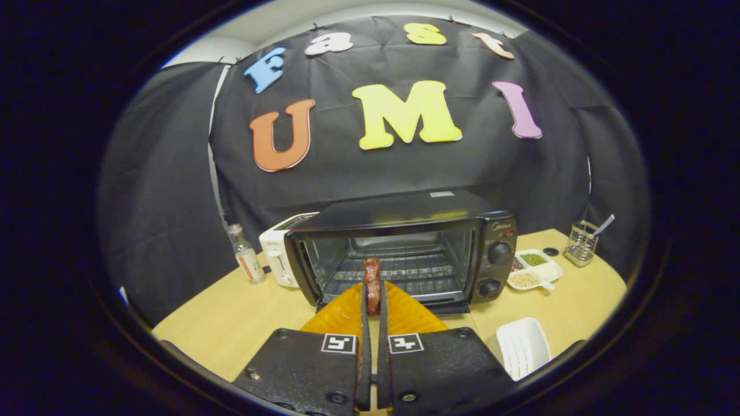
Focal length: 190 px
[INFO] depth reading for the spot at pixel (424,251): 17 inches.
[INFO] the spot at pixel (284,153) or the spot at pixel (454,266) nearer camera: The spot at pixel (454,266).
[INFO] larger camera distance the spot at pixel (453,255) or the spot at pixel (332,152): The spot at pixel (332,152).
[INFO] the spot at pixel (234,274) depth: 18 inches.
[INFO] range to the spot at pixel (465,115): 20 inches.
